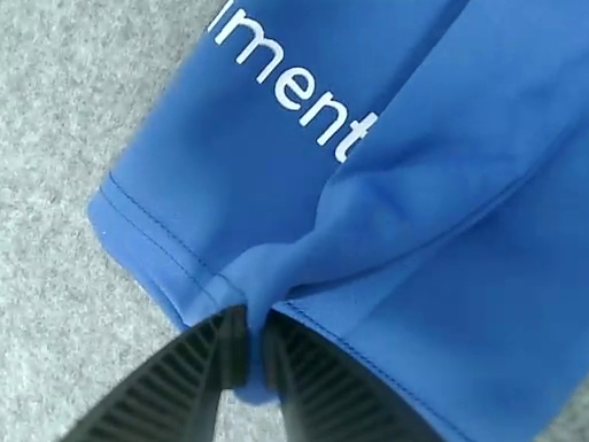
What's the depth of point (x=454, y=175) in this frame?
149 mm.
Compute the depth of point (x=425, y=299) in camera coordinates.
157 mm.
point (x=366, y=229) vs point (x=249, y=441), which is further away
Point (x=249, y=441).
camera to point (x=412, y=188) distance pls
150 mm.
